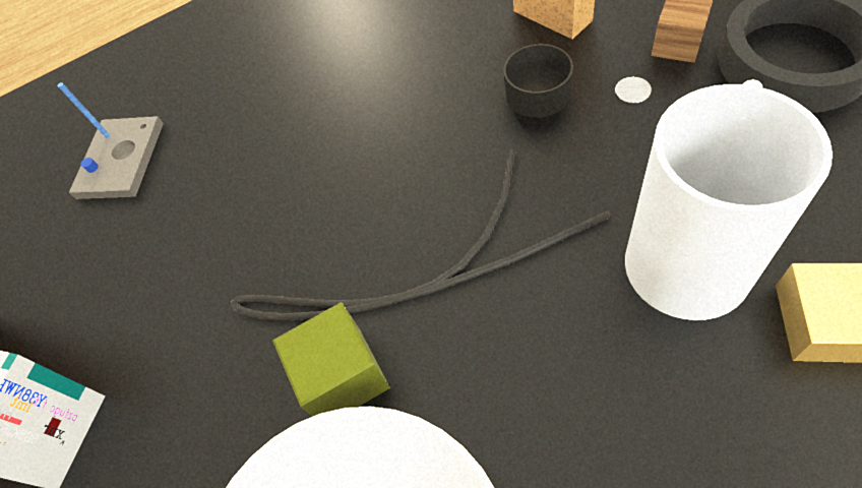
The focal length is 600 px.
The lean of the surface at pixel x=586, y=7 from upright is 0°.
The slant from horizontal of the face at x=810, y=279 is 0°.
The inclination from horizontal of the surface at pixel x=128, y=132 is 0°.
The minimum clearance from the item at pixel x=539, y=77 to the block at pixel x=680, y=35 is 6.4 centimeters.
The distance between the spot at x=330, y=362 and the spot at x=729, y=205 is 20.1 centimeters.
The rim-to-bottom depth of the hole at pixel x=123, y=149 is 0.6 centimeters.
